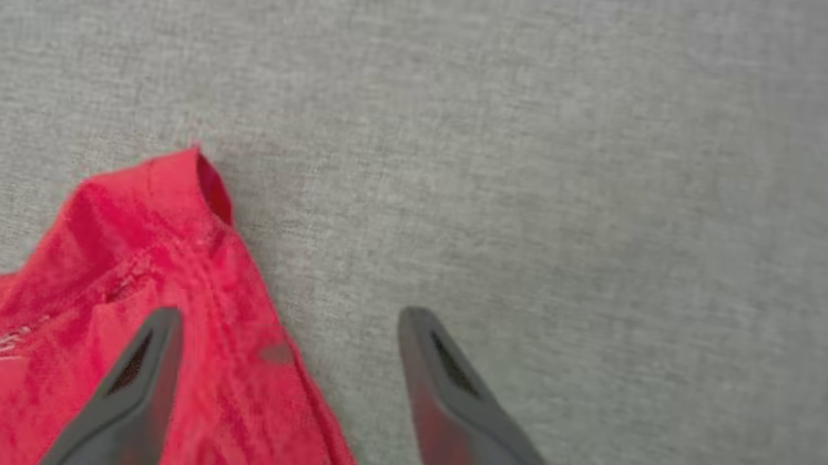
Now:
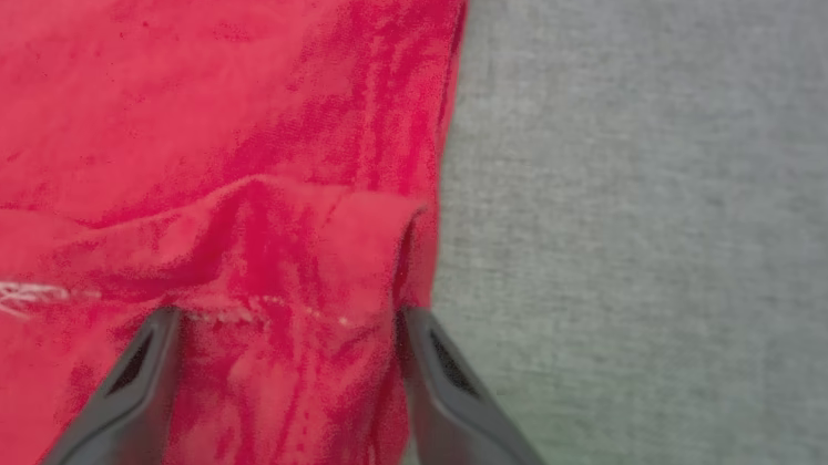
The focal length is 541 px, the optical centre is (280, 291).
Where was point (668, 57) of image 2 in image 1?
[629, 414]
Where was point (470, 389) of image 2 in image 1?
on the gripper
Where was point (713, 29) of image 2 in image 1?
[682, 382]
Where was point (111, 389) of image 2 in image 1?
on the gripper
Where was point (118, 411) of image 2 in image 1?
on the gripper
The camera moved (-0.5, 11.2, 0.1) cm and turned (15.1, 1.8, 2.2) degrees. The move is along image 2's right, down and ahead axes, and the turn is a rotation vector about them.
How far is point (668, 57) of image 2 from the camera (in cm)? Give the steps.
Same point in image 1: (629, 414)
Lens distortion: too large to triangulate
Estimated depth ≈ 11.9 cm
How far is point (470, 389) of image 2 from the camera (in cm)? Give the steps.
Same point in image 1: it moves with the camera, so can't triangulate
Estimated depth ≈ 8.3 cm
